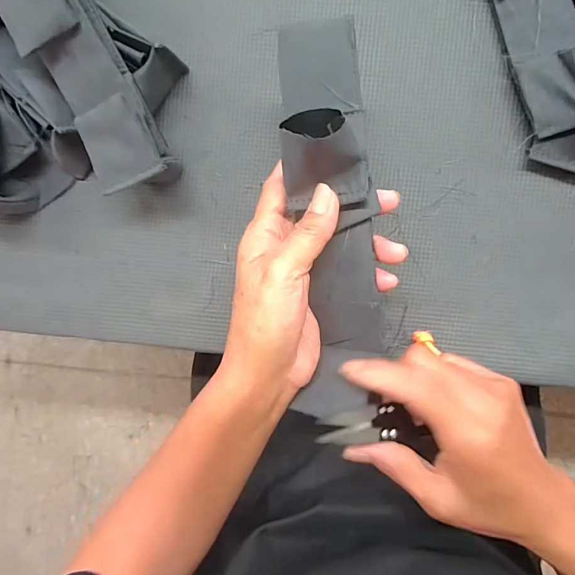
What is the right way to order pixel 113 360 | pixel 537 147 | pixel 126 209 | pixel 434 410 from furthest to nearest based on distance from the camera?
pixel 113 360
pixel 126 209
pixel 537 147
pixel 434 410

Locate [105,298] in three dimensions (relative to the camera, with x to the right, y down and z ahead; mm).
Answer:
(-141, 7, 337)

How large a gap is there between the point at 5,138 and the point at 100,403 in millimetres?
1131

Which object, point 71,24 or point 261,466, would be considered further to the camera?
point 261,466

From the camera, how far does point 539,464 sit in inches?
8.78

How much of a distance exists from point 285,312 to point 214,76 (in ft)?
0.662

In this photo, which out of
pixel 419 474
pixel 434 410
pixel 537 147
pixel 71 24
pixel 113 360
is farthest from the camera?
pixel 113 360

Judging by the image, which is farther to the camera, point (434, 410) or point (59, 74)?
point (59, 74)

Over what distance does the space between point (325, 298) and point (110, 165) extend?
0.533 ft

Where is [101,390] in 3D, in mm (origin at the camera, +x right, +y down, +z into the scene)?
(-534, 292, 1273)

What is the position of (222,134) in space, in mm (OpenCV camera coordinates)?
(-48, -116, 309)

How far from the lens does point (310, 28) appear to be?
0.739 ft

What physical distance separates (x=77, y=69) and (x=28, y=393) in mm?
1438

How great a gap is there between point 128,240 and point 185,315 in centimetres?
7.4

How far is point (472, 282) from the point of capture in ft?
0.997

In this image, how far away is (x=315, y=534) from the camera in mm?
286

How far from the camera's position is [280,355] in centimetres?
20.9

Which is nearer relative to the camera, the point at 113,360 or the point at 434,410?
the point at 434,410

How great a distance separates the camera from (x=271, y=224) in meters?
0.228

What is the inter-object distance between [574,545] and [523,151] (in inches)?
9.45

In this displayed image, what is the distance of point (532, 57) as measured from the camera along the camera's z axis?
0.259 metres

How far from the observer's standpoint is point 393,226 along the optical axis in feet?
0.995

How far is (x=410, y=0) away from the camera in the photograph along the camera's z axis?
28.0cm
